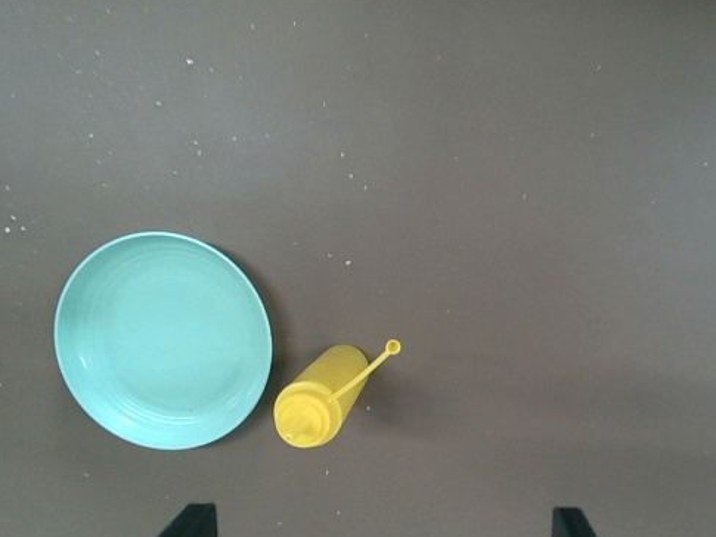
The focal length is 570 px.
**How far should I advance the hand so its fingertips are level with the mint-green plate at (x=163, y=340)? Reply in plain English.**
Estimated 0.370 meters.

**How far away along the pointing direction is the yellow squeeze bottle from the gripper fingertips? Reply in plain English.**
Looks like 0.216 meters.

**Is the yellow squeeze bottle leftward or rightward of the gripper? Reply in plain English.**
Left, no doubt.

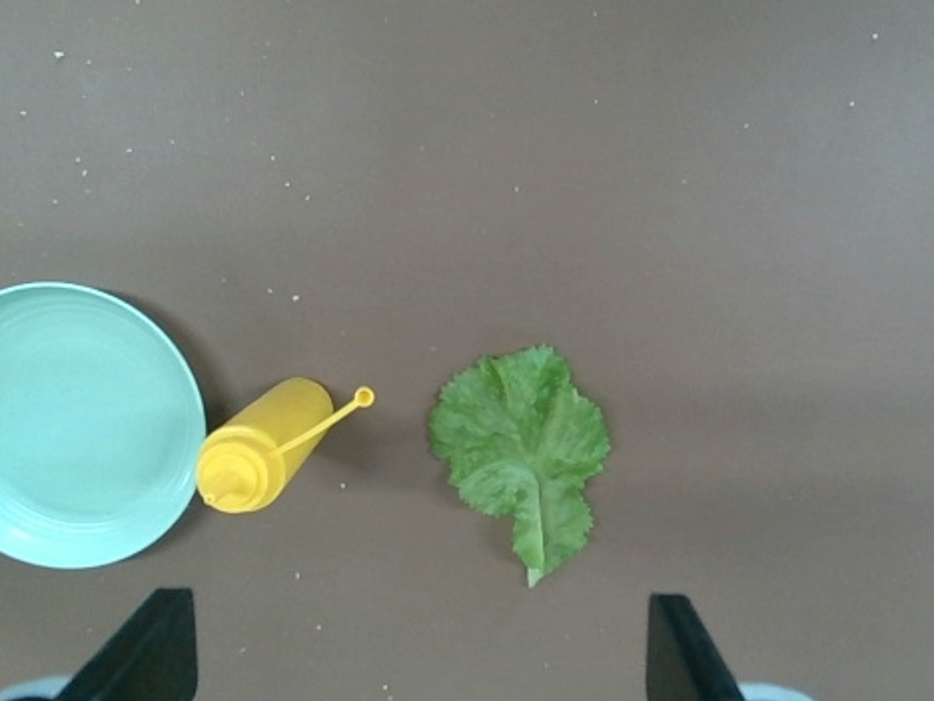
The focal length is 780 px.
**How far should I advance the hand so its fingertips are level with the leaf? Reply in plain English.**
Estimated 0.369 meters.

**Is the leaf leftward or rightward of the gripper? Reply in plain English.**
Right, no doubt.

